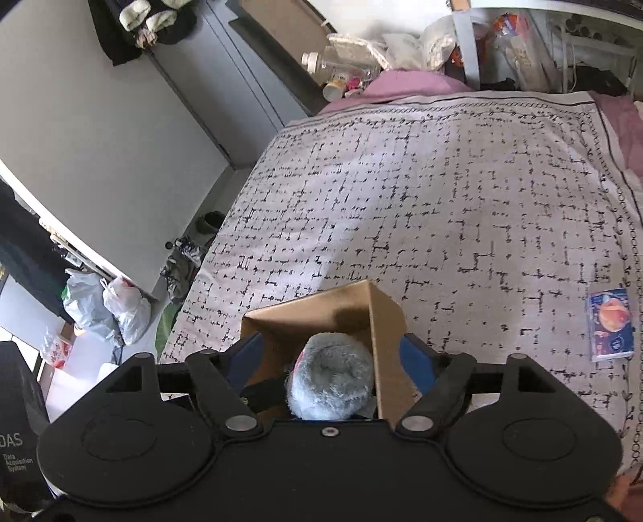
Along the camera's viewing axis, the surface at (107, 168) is 40 inches out.
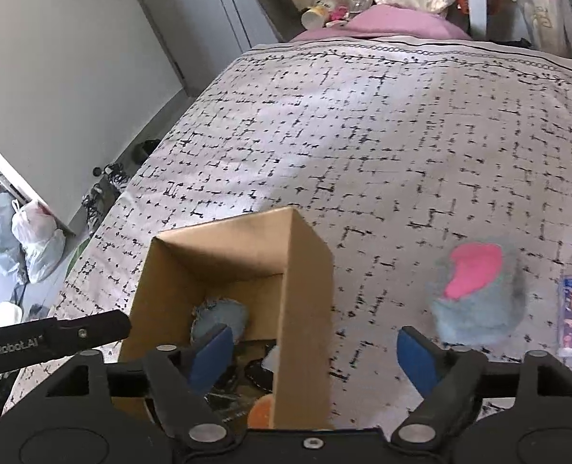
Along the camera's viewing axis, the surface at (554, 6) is 22 inches out.
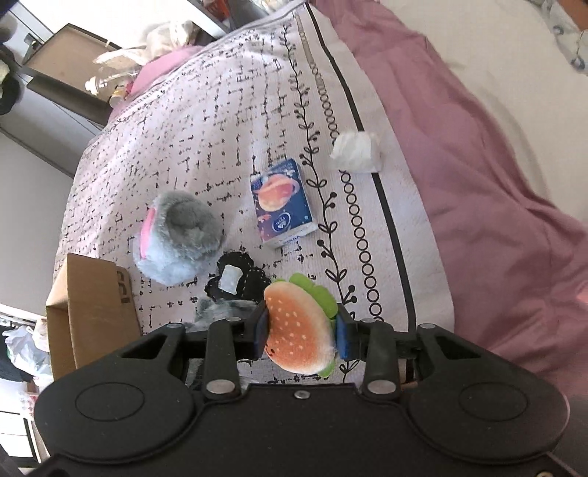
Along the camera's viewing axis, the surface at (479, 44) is 10 inches out.
